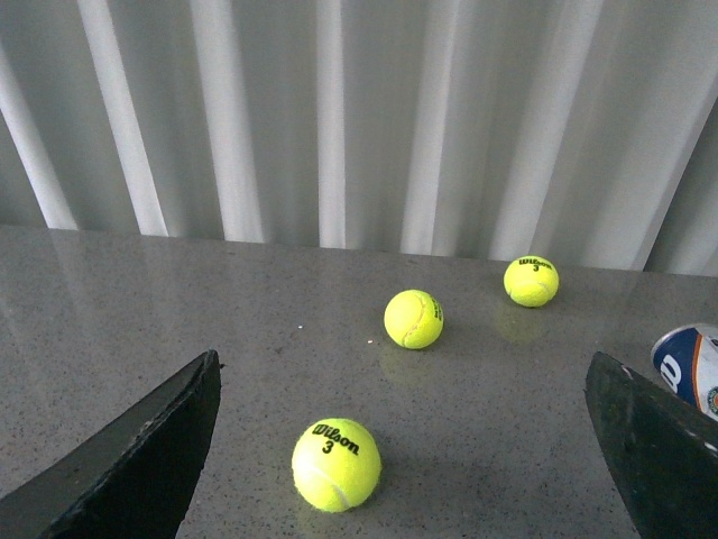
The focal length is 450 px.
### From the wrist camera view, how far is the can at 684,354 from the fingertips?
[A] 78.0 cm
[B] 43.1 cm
[B] 43.1 cm

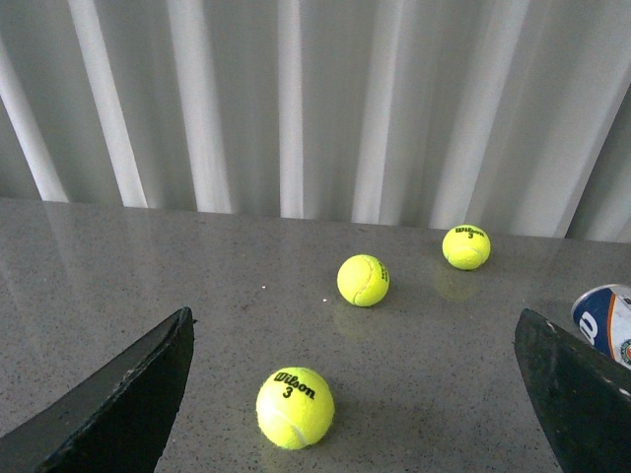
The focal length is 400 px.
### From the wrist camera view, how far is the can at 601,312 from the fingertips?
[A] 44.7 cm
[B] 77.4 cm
[A] 44.7 cm

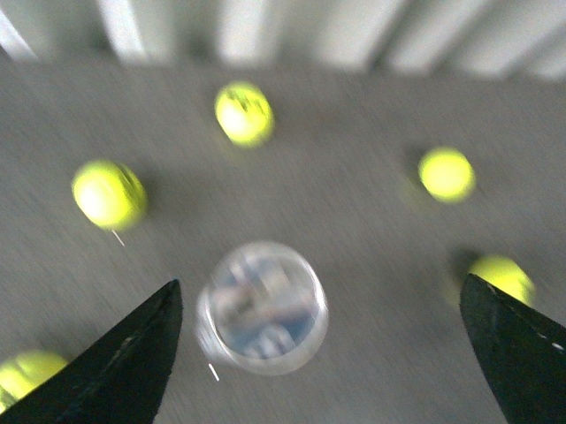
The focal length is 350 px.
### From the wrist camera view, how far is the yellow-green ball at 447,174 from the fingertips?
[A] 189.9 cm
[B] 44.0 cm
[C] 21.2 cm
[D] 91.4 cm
[B] 44.0 cm

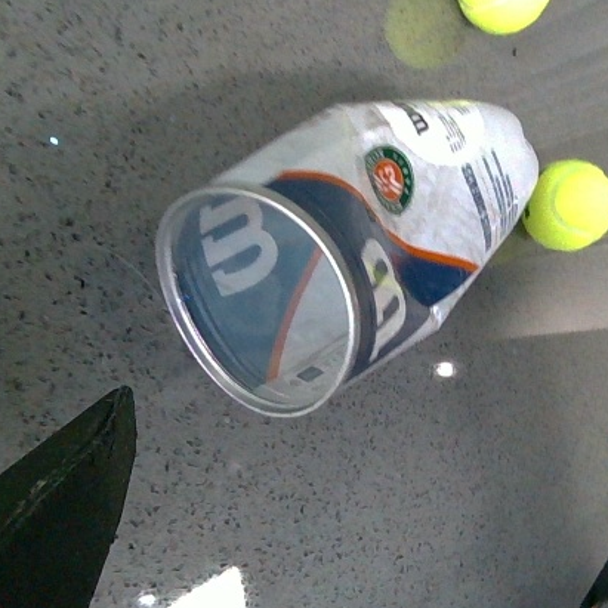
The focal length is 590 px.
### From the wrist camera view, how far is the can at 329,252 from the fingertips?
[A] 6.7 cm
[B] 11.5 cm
[A] 6.7 cm

